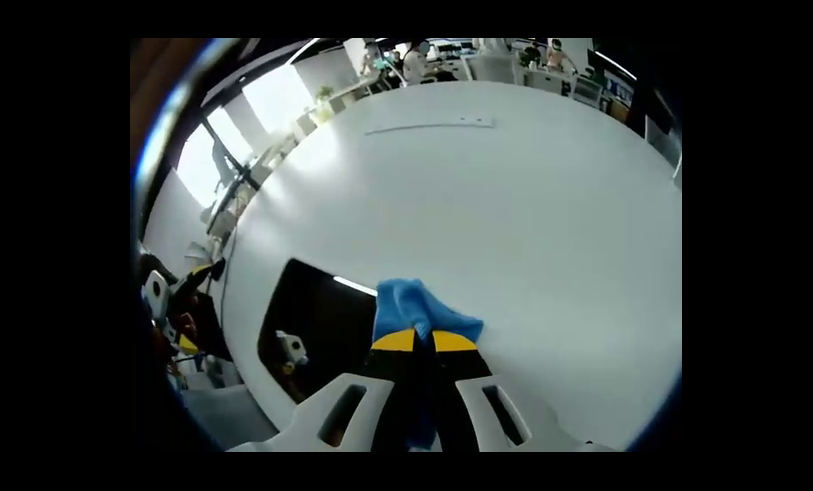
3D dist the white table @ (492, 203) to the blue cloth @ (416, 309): 135 millimeters
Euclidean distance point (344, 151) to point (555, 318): 451 millimeters
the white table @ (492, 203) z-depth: 176 millimeters
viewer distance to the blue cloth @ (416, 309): 113 millimeters
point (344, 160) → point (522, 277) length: 355 millimeters
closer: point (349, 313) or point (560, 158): point (349, 313)
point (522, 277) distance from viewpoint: 132 millimeters
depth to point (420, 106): 397 millimeters
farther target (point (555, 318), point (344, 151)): point (344, 151)
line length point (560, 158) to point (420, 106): 399 millimeters
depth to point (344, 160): 312 millimeters
